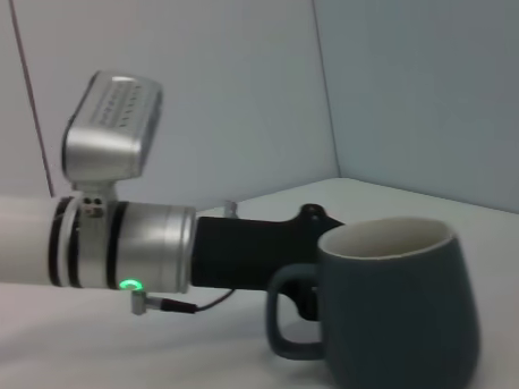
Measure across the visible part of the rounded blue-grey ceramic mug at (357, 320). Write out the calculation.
Physical size: about 13.2 cm
Edge pixels: (267, 336), (474, 301)
Apparent size = sqrt((474 - 267)^2 + (336 - 301)^2) = 210 px
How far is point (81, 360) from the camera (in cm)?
50.4
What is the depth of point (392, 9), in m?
0.823
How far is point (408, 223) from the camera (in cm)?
44.4
